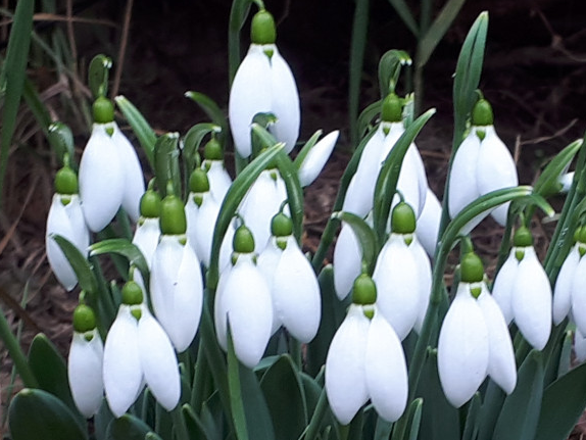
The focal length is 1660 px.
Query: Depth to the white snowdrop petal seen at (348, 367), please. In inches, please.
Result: 14.2 in
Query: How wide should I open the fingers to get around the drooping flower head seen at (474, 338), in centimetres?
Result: 1.6 cm
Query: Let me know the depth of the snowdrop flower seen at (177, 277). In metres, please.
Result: 0.367 m
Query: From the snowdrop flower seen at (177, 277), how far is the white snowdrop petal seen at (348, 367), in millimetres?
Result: 43 mm
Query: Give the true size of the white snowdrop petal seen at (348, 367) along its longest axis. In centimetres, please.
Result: 2.6 cm
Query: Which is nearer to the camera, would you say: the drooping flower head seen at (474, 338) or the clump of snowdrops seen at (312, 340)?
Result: The drooping flower head
